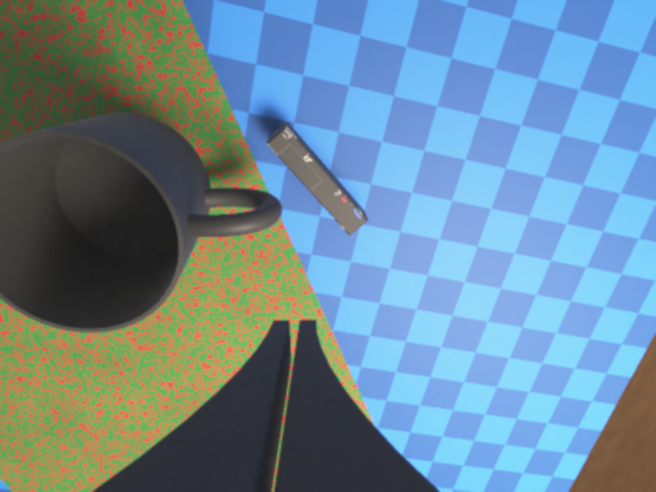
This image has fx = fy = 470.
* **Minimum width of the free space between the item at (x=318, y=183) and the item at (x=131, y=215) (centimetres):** 1.6
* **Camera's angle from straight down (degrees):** 22
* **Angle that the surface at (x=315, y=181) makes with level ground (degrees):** 0
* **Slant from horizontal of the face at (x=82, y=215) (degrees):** 0
